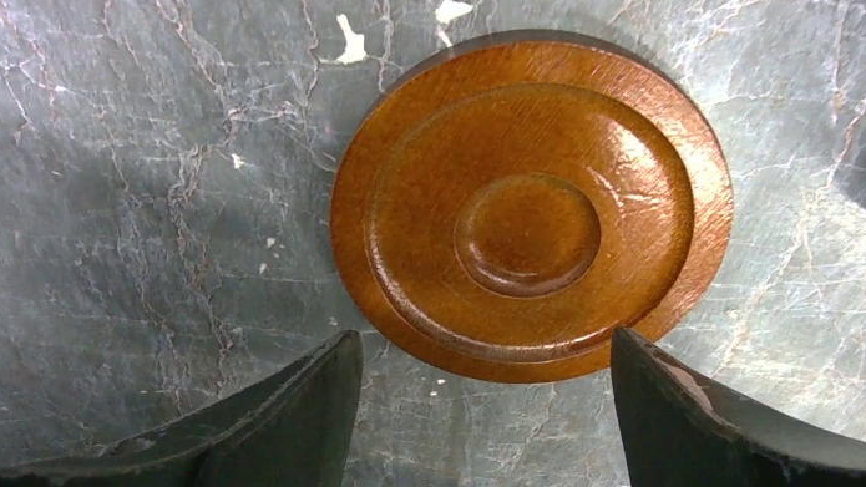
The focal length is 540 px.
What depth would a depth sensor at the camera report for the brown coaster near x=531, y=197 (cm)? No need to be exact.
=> 15
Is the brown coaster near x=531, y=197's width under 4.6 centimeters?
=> no
